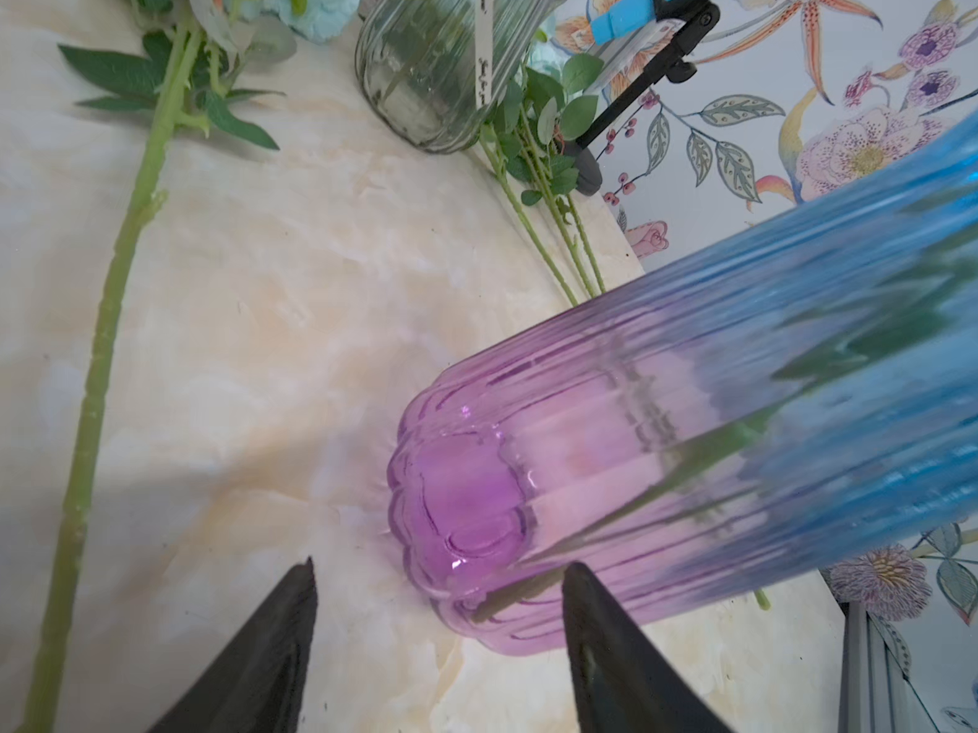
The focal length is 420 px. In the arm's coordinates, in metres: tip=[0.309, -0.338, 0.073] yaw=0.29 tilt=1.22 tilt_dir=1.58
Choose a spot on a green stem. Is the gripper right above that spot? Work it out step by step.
Green stem: at (188, 39)
Where the gripper would land: (327, 619)
Error right in the picture ≈ -0.109 m
Error up in the picture ≈ 0.183 m
Picture right, in the arm's axes = (cos(yaw), sin(yaw)) = (cos(0.29), sin(0.29)) = (0.958, 0.286)
Picture up, in the arm's axes = (-sin(yaw), cos(yaw)) = (-0.286, 0.958)
Move = error right * picture right + error up * picture up = -0.109 * (0.958, 0.286) + 0.183 * (-0.286, 0.958) = (-0.157, 0.144) m
Target = tip + move = (0.309, -0.338) + (-0.157, 0.144) = (0.152, -0.194) m
Length of the move = sqrt((-0.157)^2 + 0.144^2) = 0.213 m
Lined up (within 0.02 m)? 0.213 >= 0.02, so no
